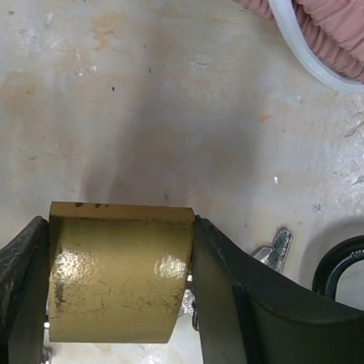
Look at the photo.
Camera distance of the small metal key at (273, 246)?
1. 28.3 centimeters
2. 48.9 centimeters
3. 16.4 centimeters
3. 16.4 centimeters
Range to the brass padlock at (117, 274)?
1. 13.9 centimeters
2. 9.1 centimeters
1. 13.9 centimeters
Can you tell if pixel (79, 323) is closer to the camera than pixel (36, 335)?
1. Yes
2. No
2. No
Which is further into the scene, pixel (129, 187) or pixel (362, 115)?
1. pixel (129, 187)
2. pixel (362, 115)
1. pixel (129, 187)
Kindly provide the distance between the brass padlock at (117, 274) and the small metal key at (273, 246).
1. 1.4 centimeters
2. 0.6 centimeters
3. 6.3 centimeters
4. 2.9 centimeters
3. 6.3 centimeters
